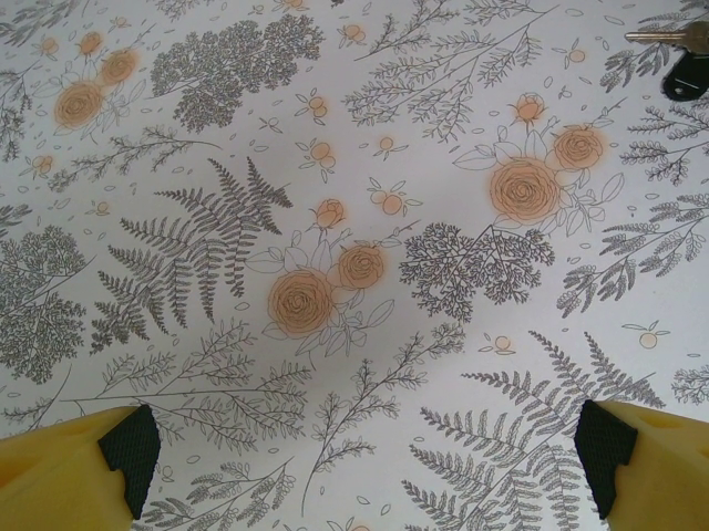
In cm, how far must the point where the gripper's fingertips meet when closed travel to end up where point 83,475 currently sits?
5.3

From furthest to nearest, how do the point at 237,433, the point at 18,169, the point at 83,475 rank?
the point at 18,169 → the point at 237,433 → the point at 83,475

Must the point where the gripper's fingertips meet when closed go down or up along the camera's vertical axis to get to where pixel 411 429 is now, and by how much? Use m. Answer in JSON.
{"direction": "down", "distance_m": 0.053}

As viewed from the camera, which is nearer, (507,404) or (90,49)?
(507,404)

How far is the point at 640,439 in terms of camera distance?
73mm

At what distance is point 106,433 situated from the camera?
7.7 centimetres

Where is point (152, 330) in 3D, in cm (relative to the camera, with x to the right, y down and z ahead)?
(-12.8, 4.0, 26.7)

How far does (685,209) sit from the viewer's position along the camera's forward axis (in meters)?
0.236

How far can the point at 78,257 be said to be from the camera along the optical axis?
289 mm

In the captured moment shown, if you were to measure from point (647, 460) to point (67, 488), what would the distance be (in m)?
0.094

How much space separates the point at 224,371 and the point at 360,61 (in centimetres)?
22.2

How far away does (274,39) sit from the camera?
31.2 cm

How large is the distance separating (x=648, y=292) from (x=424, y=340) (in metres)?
0.122

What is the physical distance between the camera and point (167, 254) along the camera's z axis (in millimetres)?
279

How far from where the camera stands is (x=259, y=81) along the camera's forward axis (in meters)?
0.304

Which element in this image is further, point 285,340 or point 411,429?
point 285,340

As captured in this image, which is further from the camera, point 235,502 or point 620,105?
point 620,105

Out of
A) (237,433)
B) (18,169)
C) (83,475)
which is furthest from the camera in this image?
(18,169)

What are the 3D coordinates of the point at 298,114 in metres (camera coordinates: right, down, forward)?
(-0.040, -0.103, 0.291)

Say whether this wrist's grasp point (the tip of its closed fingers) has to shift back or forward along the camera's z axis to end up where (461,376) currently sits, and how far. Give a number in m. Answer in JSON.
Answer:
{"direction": "forward", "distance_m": 0.138}

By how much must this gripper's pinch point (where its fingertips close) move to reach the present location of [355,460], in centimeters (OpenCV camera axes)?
(-0.4, 7.0, 13.5)

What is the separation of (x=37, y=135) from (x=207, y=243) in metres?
0.176

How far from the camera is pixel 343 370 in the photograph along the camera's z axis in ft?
0.796

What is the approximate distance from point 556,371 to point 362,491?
0.120 m

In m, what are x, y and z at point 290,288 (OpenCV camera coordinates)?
(-0.041, 0.013, 0.260)

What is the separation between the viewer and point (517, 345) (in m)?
0.232

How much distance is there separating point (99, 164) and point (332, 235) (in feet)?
0.603
